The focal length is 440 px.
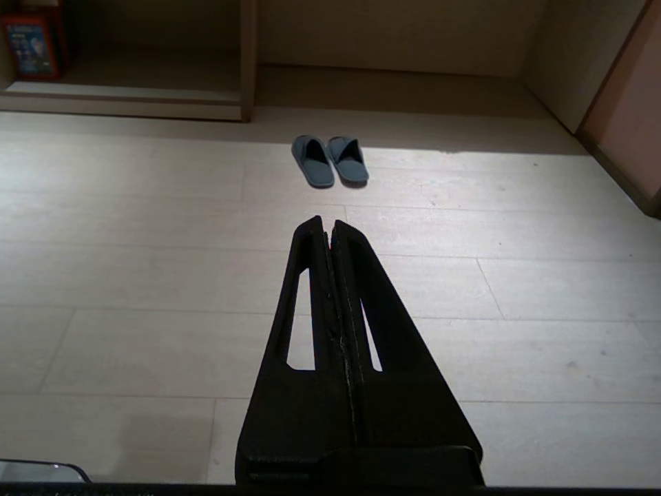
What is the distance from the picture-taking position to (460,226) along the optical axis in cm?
123.1

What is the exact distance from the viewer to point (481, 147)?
1565 mm

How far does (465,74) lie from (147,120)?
1.396 meters

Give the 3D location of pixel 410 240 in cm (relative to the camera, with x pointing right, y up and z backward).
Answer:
(20.2, 2.1, -116.3)

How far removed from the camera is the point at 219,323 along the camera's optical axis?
0.896 m

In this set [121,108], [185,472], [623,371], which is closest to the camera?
[185,472]

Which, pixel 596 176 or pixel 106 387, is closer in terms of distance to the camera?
pixel 106 387

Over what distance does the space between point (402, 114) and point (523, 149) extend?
17.41 inches

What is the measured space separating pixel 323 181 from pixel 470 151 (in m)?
0.558

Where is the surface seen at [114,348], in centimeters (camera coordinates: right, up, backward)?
(-41.7, -19.4, -81.9)

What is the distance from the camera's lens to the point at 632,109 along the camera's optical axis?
1.451m

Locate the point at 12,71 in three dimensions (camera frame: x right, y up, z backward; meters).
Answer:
(-1.079, 0.597, -1.403)

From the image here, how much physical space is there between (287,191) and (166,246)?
1.249 feet

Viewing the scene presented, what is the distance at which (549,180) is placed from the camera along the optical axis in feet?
4.780

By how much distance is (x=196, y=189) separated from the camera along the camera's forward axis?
1.217 m

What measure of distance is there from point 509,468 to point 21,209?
4.013 feet

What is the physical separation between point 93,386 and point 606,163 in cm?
163.9

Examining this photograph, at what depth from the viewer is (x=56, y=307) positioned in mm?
868

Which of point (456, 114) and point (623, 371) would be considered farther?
point (456, 114)

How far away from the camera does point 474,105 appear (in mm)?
1815

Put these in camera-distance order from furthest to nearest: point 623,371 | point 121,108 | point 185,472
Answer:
point 121,108
point 623,371
point 185,472

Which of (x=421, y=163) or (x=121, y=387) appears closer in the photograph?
(x=121, y=387)

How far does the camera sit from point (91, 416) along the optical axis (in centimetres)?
71.8
